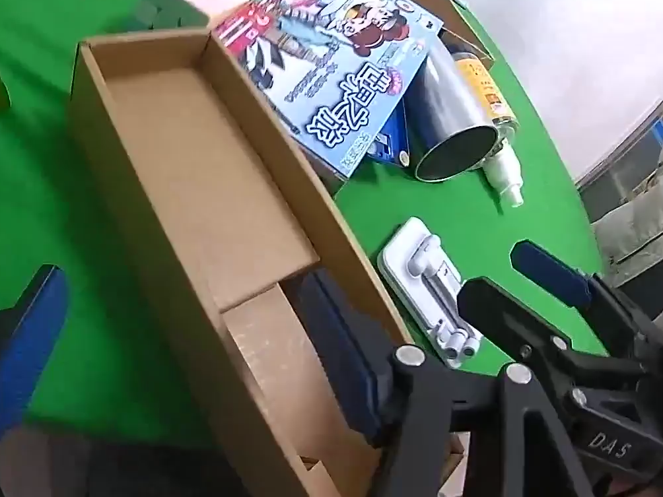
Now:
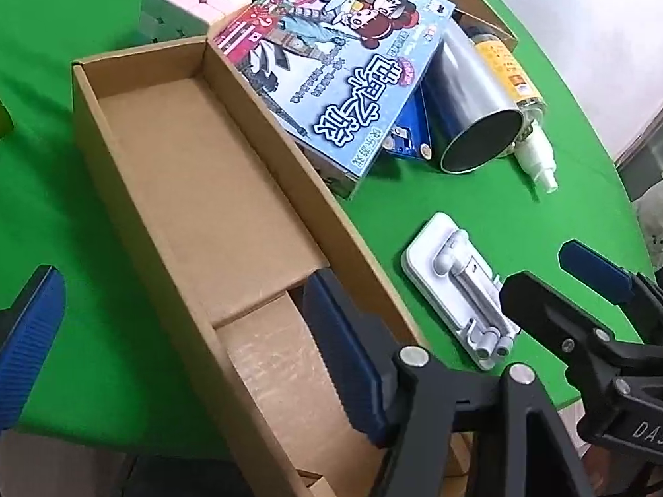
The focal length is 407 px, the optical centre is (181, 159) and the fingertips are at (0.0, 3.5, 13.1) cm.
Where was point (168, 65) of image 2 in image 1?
[170, 53]
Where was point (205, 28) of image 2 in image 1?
[205, 21]
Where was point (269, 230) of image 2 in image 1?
[265, 224]
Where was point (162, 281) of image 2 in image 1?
[165, 268]
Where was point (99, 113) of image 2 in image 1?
[107, 96]
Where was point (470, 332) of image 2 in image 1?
[439, 332]
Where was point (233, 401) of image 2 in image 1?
[237, 387]
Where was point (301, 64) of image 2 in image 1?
[296, 64]
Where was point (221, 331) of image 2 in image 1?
[222, 319]
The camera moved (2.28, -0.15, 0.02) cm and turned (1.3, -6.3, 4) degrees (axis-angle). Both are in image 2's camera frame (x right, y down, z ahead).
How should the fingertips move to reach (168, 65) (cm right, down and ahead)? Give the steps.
Match in image 1: (170, 53)
Lens distortion: small
Without the rotation = (170, 53) rotated by (-1.3, 6.3, -4) degrees = (208, 62)
Disparity in x = 208 - 168 = 40 px
Pixels from centre = 208 - 181 = 27 px
Depth = (focal length × move right - pixels from centre × move ahead) / disparity = (407 × 2.28 - 27 × 0.02) / 40 = (927.96 - 0.54) / 40 = 927.42 / 40 = 23.2 cm
Right of the camera ≈ -0.8 cm
Down from the camera ≈ -5.5 cm
Offset = (right, down, depth) - fingertips = (-0.8, -5.5, 23.2) - (0.0, 3.5, 13.1) = (-0.8, -9.0, 10.1) cm
Would closing now pinch that exact spot? no
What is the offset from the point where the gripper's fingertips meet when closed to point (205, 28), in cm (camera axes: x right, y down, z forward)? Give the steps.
Match in image 1: (205, 21)
Lens distortion: small
Without the rotation = (205, 21) rotated by (-1.3, 6.3, -4) degrees = (241, 27)
Disparity in x = 241 - 205 = 36 px
Pixels from centre = 241 - 181 = 60 px
Depth = (focal length × move right - pixels from centre × move ahead) / disparity = (407 × 2.28 - 60 × 0.02) / 36 = (927.96 - 1.2) / 36 = 926.76 / 36 = 25.7 cm
Right of the camera ≈ 1.6 cm
Down from the camera ≈ -8.6 cm
Offset = (right, down, depth) - fingertips = (1.6, -8.6, 25.7) - (0.0, 3.5, 13.1) = (1.6, -12.1, 12.6) cm
Would closing now pinch that exact spot? no
